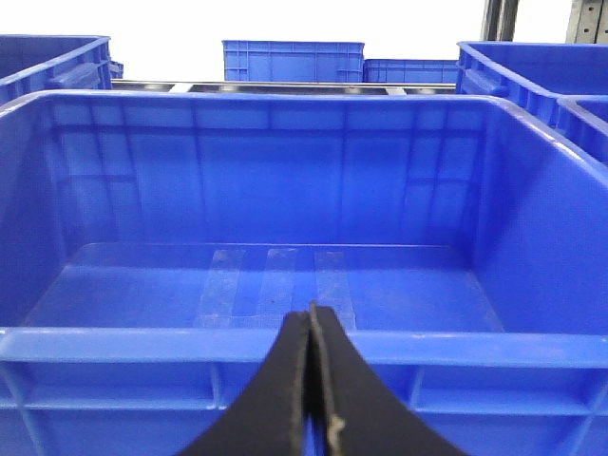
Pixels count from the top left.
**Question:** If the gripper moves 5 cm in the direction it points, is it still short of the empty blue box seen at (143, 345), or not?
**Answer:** no

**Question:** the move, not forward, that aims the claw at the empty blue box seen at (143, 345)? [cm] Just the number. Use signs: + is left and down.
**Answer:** [+5.4, +2.2]

